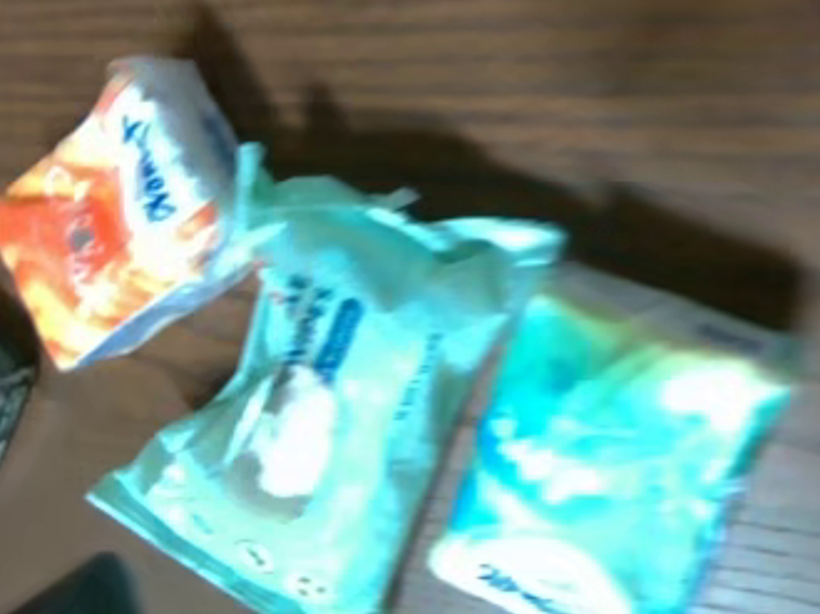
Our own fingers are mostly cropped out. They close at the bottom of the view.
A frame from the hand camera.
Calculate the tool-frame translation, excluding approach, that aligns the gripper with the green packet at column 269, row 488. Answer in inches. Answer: left: 1.8, then down: 1.7
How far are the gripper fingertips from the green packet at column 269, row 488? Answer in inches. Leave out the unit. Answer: 3.9
